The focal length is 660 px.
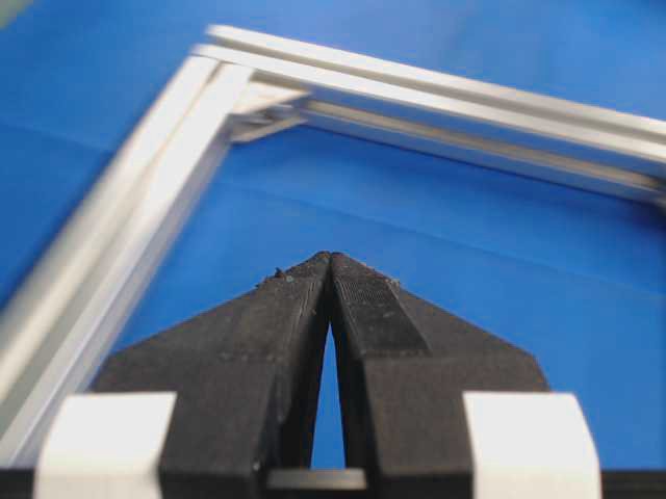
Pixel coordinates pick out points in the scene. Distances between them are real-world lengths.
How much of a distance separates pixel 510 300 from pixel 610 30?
237mm

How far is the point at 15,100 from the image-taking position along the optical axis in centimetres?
33.0

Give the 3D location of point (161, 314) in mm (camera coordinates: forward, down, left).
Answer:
(253, 27, 61)

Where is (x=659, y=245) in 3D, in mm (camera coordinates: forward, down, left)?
(303, 0, -155)

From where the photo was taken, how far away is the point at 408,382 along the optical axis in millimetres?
71

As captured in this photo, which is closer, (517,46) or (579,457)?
(579,457)

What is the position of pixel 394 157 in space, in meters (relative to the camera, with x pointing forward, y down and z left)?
(0.321, -0.042, -0.036)

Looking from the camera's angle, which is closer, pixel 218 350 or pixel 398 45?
pixel 218 350

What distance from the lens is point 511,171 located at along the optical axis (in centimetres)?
32.4

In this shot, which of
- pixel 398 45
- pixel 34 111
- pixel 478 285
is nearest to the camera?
pixel 478 285

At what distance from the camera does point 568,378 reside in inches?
9.76

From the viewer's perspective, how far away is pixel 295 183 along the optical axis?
0.999 feet

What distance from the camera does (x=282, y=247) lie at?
279 mm

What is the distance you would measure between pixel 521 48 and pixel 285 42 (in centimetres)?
14.9

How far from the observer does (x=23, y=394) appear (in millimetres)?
207

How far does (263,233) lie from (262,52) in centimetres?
10.4

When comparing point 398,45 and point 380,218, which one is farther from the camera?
point 398,45

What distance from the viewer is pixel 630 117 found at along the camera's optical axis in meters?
0.324

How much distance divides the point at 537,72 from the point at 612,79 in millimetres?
45

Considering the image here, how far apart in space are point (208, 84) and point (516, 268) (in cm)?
16.5

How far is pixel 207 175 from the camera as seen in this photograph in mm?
295

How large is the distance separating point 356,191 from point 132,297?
113 millimetres

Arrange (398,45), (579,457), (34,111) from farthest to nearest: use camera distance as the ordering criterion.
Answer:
(398,45) → (34,111) → (579,457)
